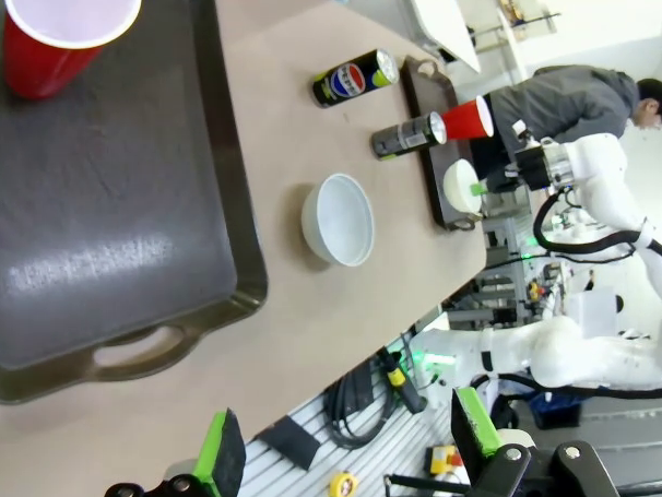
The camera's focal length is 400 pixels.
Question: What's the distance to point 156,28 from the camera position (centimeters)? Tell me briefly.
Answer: Around 35 cm.

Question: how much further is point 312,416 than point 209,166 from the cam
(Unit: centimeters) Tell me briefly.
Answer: 27 cm more distance.

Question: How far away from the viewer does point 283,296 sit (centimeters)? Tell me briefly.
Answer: Roughly 46 cm.

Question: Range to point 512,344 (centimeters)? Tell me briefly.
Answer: 84 cm or so.

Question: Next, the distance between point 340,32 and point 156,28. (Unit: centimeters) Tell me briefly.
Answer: roughly 36 cm

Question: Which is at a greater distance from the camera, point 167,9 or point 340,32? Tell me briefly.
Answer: Farther: point 340,32

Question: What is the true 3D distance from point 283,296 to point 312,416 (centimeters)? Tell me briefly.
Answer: Around 32 cm, point to point.

